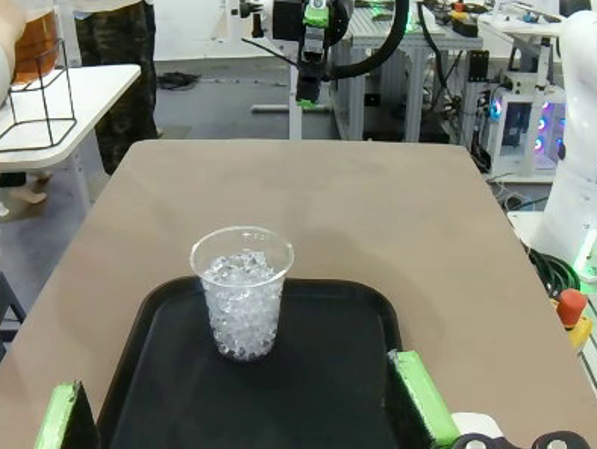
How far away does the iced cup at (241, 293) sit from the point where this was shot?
around 459 millimeters
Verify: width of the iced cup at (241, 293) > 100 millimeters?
no
